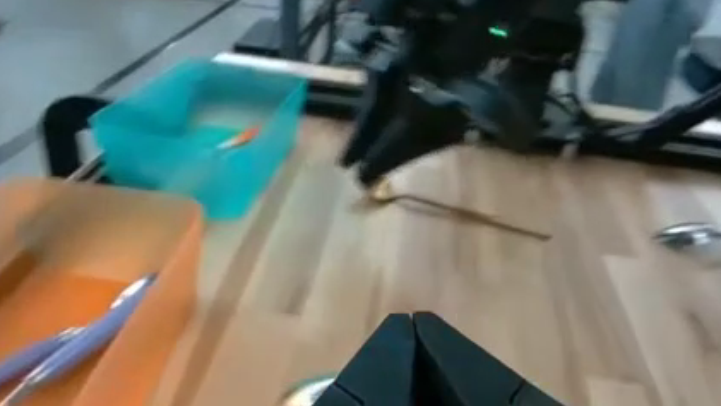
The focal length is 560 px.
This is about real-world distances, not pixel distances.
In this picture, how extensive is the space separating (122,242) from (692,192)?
1.772 ft

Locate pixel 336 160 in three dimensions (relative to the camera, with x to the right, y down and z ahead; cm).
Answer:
(-2.4, -4.1, 55.3)

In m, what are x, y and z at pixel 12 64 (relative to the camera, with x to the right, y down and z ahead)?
(-1.893, -0.752, 3.074)

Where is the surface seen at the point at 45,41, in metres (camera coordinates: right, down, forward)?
(-1.912, -0.972, 3.436)

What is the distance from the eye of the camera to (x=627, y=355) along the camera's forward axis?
0.35 metres

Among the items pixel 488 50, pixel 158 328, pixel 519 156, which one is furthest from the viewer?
pixel 519 156

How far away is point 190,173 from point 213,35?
3.68m

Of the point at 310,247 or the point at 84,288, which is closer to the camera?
the point at 84,288

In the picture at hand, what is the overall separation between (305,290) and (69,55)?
3.47 meters

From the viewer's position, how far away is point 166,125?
1.738 ft

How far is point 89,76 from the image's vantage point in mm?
3045

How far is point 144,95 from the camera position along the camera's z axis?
494mm

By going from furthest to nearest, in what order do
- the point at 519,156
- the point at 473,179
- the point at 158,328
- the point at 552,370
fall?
1. the point at 519,156
2. the point at 473,179
3. the point at 552,370
4. the point at 158,328

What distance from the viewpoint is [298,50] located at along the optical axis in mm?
1771

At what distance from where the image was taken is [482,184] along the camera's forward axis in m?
0.54

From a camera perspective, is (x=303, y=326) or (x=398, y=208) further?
(x=398, y=208)

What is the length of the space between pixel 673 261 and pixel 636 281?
0.06m

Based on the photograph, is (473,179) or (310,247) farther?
(473,179)

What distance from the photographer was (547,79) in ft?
1.94

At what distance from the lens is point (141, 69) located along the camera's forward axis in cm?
323.0

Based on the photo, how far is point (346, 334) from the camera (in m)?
0.34

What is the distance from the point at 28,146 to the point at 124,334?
248.0cm

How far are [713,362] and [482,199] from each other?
0.23m
